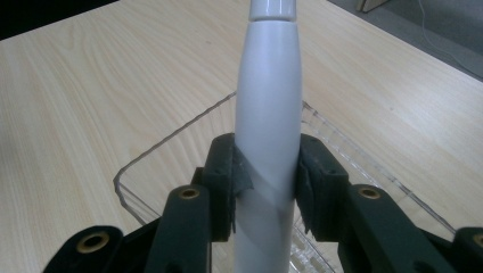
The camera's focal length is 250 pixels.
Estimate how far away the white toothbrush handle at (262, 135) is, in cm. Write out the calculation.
Actual span ≈ 2.4 cm
Opposite edges: (234, 134), (300, 138)
Apparent span = sqrt((300 - 234)^2 + (138 - 134)^2) = 66 px
Distance = focal length * actual span / apparent span = 250 * 2.4 / 66 = 9.1 cm
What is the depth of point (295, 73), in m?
0.084
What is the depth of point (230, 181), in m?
0.074
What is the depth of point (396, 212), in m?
0.061
